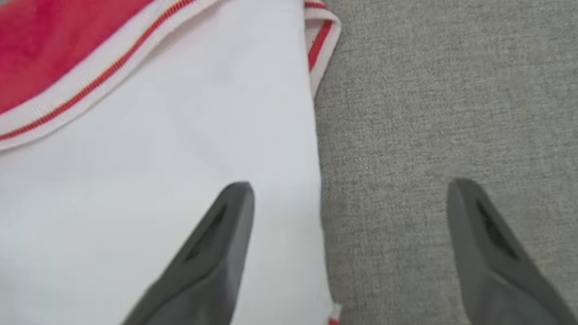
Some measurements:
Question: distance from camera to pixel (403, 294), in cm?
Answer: 13.7 cm

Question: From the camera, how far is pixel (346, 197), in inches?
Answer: 5.7 in

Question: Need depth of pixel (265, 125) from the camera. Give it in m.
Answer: 0.139 m

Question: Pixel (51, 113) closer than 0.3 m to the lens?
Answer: yep

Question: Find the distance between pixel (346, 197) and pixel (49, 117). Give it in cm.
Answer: 9.5 cm

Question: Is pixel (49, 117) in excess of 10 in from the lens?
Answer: nope

